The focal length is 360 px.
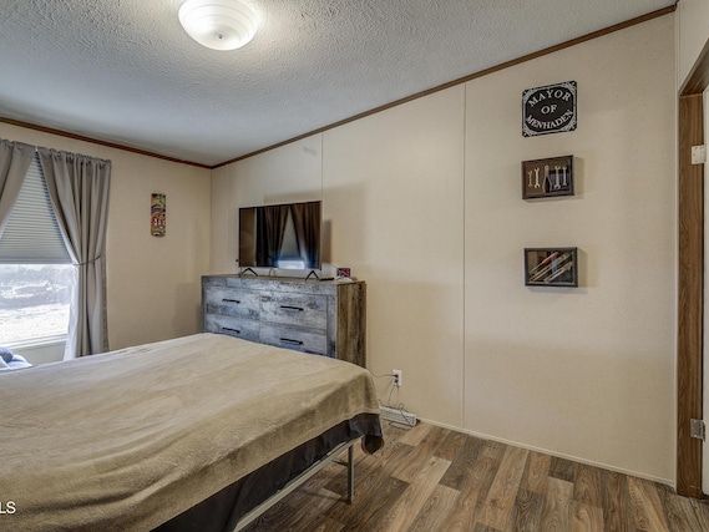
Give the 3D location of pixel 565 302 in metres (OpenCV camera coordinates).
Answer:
(1.36, 0.23, 2.35)

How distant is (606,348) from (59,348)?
4.47 m

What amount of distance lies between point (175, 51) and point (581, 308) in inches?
117

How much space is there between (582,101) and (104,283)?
4.28 metres

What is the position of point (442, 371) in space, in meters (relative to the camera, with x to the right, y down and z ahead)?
(0.69, 0.83, 2.81)

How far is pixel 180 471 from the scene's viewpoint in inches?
42.8

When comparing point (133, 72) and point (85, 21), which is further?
point (133, 72)

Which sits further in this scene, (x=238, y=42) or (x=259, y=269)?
(x=259, y=269)

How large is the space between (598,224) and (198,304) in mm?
4226

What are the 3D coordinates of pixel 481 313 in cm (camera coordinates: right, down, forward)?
(93, 35, 264)

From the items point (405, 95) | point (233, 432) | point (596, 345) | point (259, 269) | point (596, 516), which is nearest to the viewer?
point (233, 432)

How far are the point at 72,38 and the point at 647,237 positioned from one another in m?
3.47

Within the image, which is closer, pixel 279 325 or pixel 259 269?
pixel 279 325

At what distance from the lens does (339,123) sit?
11.0 feet

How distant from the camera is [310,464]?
1.57m

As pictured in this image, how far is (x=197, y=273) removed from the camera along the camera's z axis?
4.50 meters

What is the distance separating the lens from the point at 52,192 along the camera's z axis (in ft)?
10.5

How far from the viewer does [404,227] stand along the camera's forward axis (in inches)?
118

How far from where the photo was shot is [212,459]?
1.18 metres

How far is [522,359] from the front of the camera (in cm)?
249

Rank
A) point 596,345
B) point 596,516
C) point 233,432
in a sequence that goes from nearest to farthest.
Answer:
1. point 233,432
2. point 596,516
3. point 596,345

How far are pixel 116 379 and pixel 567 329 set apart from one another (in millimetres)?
2591

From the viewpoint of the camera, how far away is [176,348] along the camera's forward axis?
2232 mm
